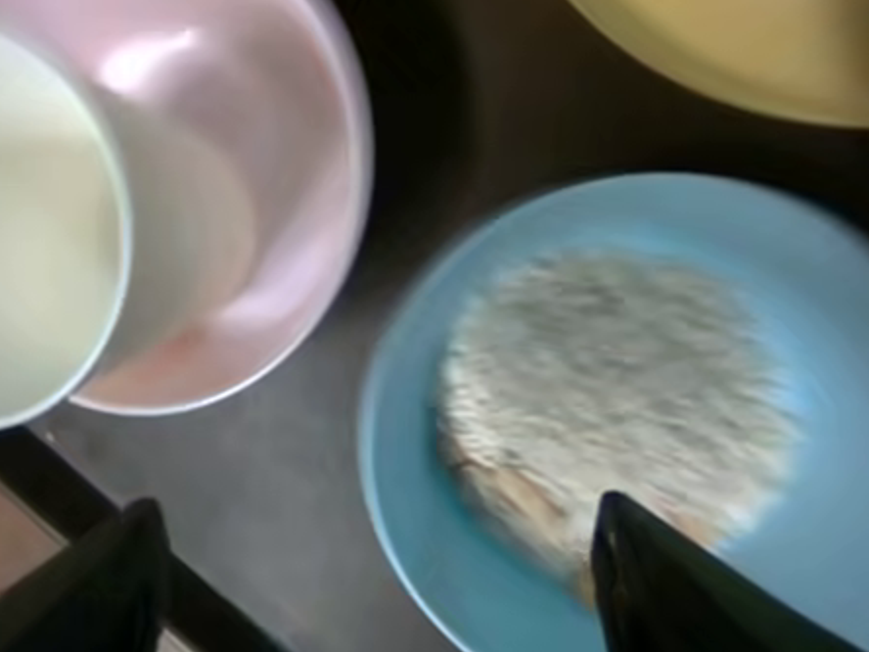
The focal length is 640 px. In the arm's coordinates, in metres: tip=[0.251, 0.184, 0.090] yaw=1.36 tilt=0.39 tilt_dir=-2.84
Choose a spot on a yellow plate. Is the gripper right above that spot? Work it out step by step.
Yellow plate: pixel (819, 46)
Where the gripper would land: (434, 407)
Gap right in the image ≈ 0.093 m
Gap up in the image ≈ 0.096 m
Image right, in the arm's axes = (cos(yaw), sin(yaw)) = (cos(1.36), sin(1.36)) = (0.209, 0.978)
Image up, in the arm's axes = (-sin(yaw), cos(yaw)) = (-0.978, 0.209)
Move = gap right × image right + gap up × image up = 0.093 × (0.209, 0.978) + 0.096 × (-0.978, 0.209) = (-0.074, 0.111) m
Target = tip + move = (0.251, 0.184) + (-0.074, 0.111) = (0.177, 0.295) m
Distance to move = √((-0.074)² + 0.111²) = 0.133 m
Lined up (within 0.02 m)? 0.133 ≥ 0.02, so no
